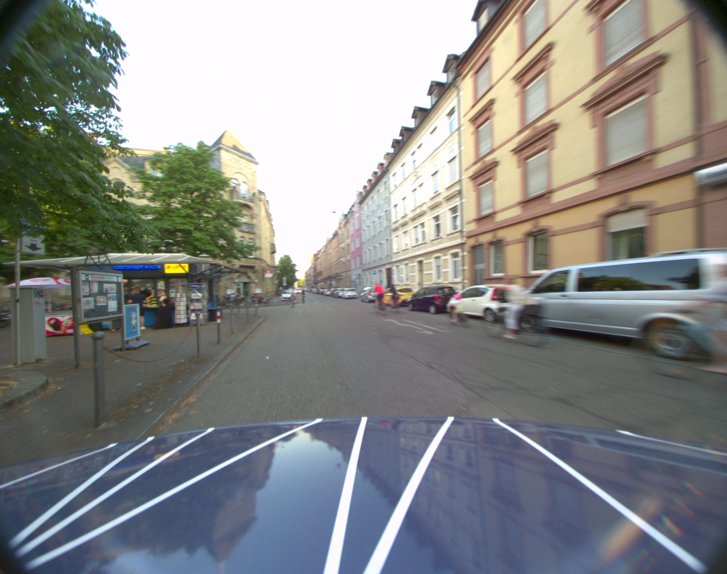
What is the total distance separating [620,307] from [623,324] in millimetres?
356

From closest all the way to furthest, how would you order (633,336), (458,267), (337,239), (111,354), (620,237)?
(633,336)
(111,354)
(620,237)
(458,267)
(337,239)

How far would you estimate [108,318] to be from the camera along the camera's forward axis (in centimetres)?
601

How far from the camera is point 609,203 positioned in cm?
946

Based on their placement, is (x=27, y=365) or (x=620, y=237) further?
(x=620, y=237)

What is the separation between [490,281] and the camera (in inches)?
607

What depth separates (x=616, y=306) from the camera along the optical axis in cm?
545

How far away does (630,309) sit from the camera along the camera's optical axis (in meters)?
5.21

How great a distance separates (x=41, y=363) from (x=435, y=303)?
13247 millimetres

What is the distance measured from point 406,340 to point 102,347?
30.2ft

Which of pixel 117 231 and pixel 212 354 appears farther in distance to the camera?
pixel 212 354

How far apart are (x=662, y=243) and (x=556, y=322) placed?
6428mm

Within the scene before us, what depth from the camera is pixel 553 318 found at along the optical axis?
5461 millimetres

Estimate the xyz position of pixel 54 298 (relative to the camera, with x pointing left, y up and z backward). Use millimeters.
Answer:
(28896, -825, -23794)

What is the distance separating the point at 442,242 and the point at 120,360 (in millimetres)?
19265

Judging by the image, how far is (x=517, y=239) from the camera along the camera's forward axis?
13.4m

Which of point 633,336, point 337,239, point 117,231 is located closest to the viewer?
point 117,231

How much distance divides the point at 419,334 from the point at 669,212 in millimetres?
8576

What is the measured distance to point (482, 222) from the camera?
15.9 metres

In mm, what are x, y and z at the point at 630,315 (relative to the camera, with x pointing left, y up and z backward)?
(-5429, -527, -5209)

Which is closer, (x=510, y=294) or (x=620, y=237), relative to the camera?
(x=510, y=294)

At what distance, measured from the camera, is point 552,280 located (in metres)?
7.04

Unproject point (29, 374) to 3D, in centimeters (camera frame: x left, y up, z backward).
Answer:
(698, -176, -530)
